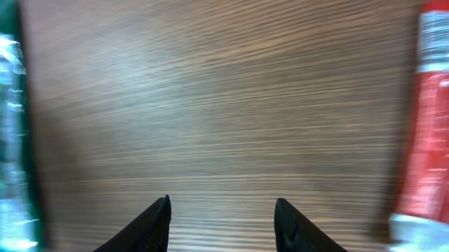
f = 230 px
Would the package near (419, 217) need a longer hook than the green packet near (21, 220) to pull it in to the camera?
no
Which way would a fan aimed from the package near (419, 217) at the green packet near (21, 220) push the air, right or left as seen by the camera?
left
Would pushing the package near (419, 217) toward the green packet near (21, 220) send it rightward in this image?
no
